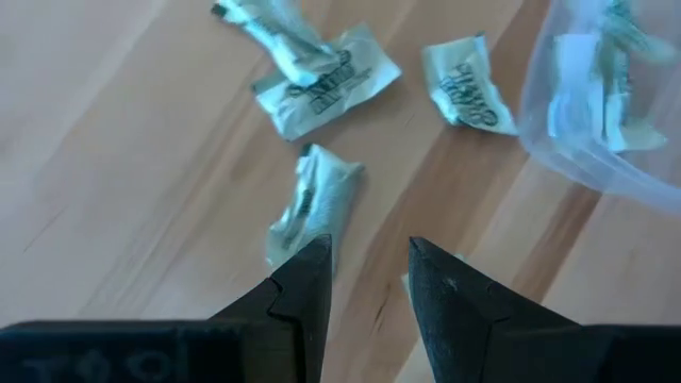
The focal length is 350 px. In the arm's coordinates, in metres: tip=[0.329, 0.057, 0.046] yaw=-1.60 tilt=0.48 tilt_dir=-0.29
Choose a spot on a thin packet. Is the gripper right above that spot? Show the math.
Thin packet: at (315, 214)
Spot straight below the gripper: (352, 248)
Offset right in the picture ≈ -0.016 m
Offset up in the picture ≈ 0.016 m
Picture right, in the arm's axes = (cos(yaw), sin(yaw)) = (cos(-1.60), sin(-1.60)) = (-0.029, -1.000)
Picture up, in the arm's axes = (-sin(yaw), cos(yaw)) = (1.000, -0.029)
Move = offset right · picture right + offset up · picture up = -0.016 · (-0.029, -1.000) + 0.016 · (1.000, -0.029) = (0.016, 0.016) m
Target = tip + move = (0.329, 0.057) + (0.016, 0.016) = (0.345, 0.073) m
Distance to move = √(0.016² + 0.016²) = 0.023 m
Lined up (within 0.02 m)? 0.023 ≥ 0.02, so no
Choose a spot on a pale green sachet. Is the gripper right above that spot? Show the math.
Pale green sachet: at (301, 106)
Spot straight below the gripper: (352, 248)
Offset right in the picture ≈ -0.023 m
Offset up in the picture ≈ 0.061 m
Picture right, in the arm's axes = (cos(yaw), sin(yaw)) = (cos(-1.60), sin(-1.60)) = (-0.029, -1.000)
Picture up, in the arm's axes = (-sin(yaw), cos(yaw)) = (1.000, -0.029)
Move = offset right · picture right + offset up · picture up = -0.023 · (-0.029, -1.000) + 0.061 · (1.000, -0.029) = (0.062, 0.021) m
Target = tip + move = (0.329, 0.057) + (0.062, 0.021) = (0.391, 0.078) m
Distance to move = √(0.062² + 0.021²) = 0.065 m
Lined up (within 0.02 m)? 0.065 ≥ 0.02, so no
